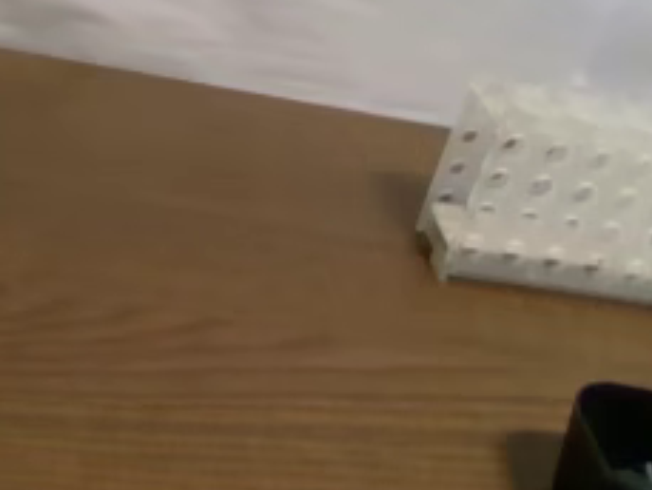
Which one is more in the foreground, the spot at pixel <548, 471> or the spot at pixel <542, 292>?
the spot at pixel <548, 471>

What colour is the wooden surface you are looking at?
The wooden surface is brown.

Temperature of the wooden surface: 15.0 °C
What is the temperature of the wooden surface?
15.0 °C

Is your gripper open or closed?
Can't tell from this view.

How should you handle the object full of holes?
Grip it firmly by a solid edge and keep it level as you lift, so that it doesn't tip or snag on its holes.

Find out if the rack at <622, 197> is farther than 110 centimetres from the camera
Yes or no?
no

